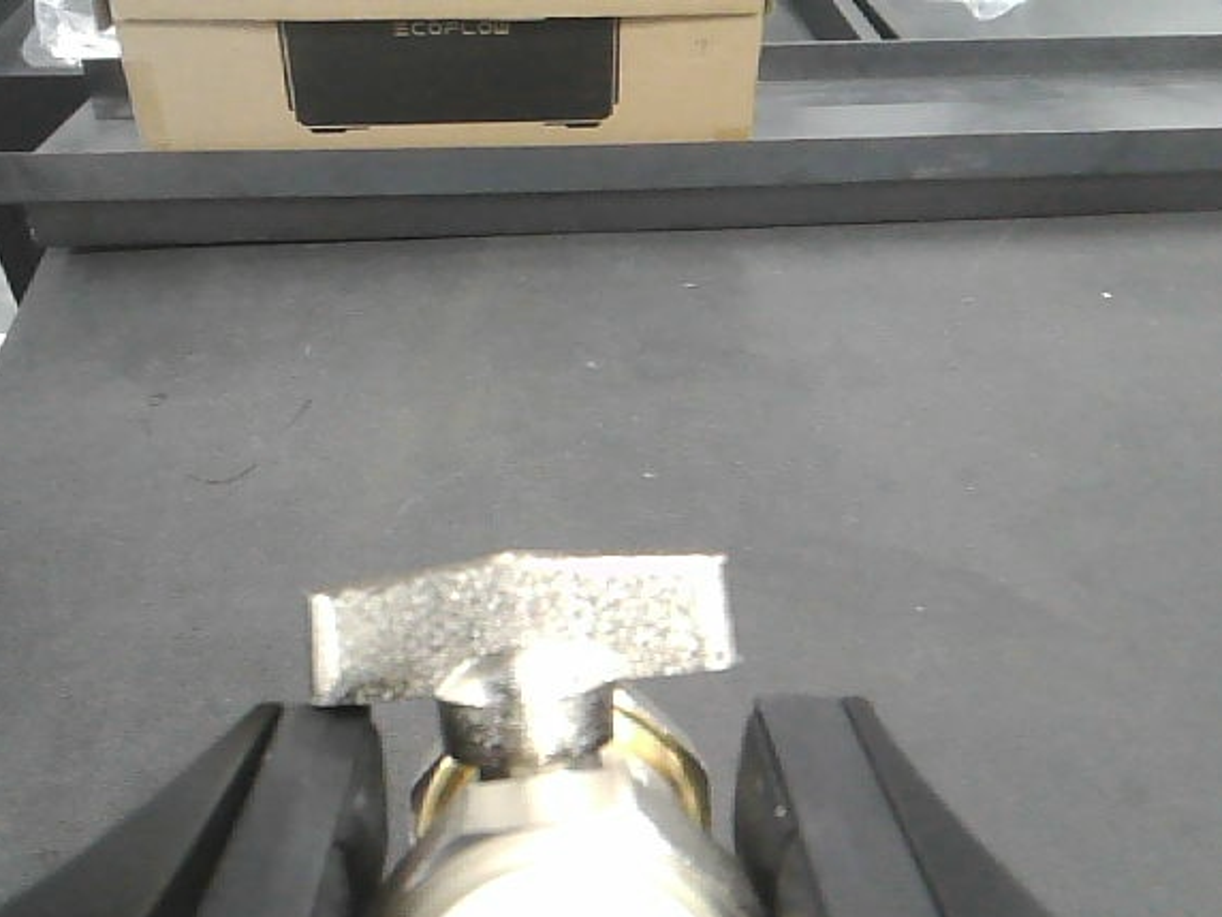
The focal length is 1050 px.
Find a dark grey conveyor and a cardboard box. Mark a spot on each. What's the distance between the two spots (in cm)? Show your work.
Dark grey conveyor: at (889, 471), depth ≈ 65.7 cm
Cardboard box: at (441, 75), depth ≈ 78.6 cm
Gap in the image plane ≈ 41.4 cm
Depth gap = 78.6 − 65.7 = 12.9 cm
Distance = √(gap in the image plane² + depth gap²) = √(41.4² + 12.9²) = 43.4 cm
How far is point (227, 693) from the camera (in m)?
0.52
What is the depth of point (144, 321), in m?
0.76
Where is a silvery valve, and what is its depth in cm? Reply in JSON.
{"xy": [565, 888], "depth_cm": 8.7}
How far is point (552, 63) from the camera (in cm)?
78.8
